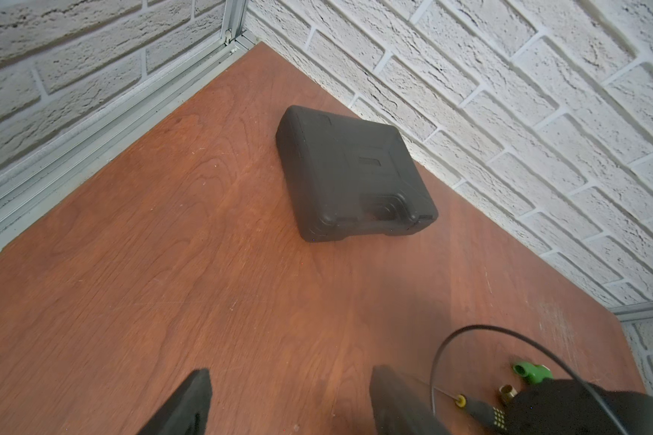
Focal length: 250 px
Query: What's the approach distance from the fingertips to the case?
Result: 28.4 centimeters
Query: sideways offset the case vs gripper
Result: Right 8.0 centimeters
